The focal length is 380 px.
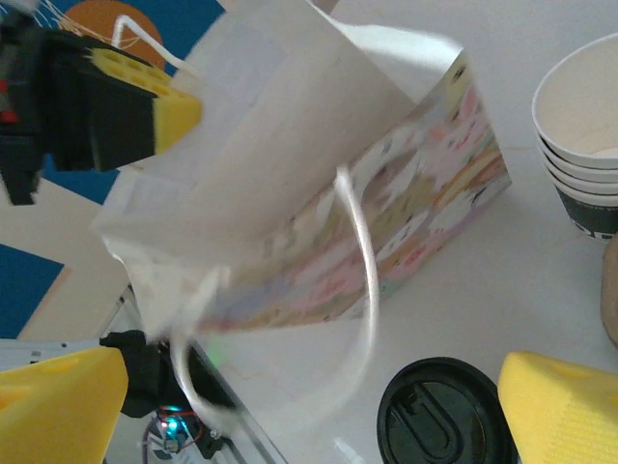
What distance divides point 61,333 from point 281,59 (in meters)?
0.723

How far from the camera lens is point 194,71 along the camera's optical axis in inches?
8.62

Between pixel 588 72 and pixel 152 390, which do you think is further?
pixel 152 390

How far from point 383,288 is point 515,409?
30.0cm

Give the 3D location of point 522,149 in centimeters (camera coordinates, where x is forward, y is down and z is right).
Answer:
(39.7, -8.7, 22.7)

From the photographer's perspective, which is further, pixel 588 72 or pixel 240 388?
pixel 240 388

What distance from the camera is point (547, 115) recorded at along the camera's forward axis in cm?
24.7

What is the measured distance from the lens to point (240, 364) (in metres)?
0.507

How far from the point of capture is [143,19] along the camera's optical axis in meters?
0.603

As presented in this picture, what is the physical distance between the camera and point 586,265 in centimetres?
32.2

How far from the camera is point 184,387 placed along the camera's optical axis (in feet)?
1.603

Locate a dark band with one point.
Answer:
[584,207]

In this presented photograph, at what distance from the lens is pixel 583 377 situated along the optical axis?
75mm

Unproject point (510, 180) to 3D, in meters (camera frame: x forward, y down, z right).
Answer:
(0.381, -0.052, 0.205)

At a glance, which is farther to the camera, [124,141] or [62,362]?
[124,141]

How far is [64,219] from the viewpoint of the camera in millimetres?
637

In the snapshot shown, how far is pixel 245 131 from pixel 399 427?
0.213 metres

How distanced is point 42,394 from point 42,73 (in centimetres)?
16.7
